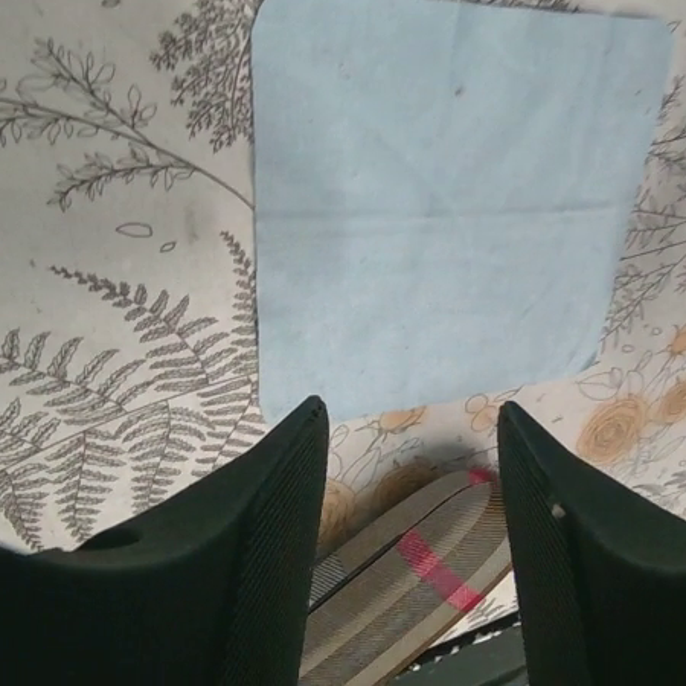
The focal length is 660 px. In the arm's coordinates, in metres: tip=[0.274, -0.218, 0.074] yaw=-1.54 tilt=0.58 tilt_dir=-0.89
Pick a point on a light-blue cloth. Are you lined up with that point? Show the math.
Light-blue cloth: at (455, 115)
Where the gripper would land: (314, 289)
Offset right in the picture ≈ 0.046 m
Offset up in the picture ≈ 0.048 m
Picture right, in the arm's axes = (cos(yaw), sin(yaw)) = (cos(-1.54), sin(-1.54)) = (0.031, -1.000)
Picture up, in the arm's axes = (-sin(yaw), cos(yaw)) = (1.000, 0.031)
Move = offset right * picture right + offset up * picture up = 0.046 * (0.031, -1.000) + 0.048 * (1.000, 0.031) = (0.049, -0.045) m
Target = tip + move = (0.274, -0.218) + (0.049, -0.045) = (0.323, -0.263) m
Length of the move = sqrt(0.049^2 + (-0.045)^2) = 0.067 m
Lined up (within 0.02 m)? 0.067 >= 0.02, so no
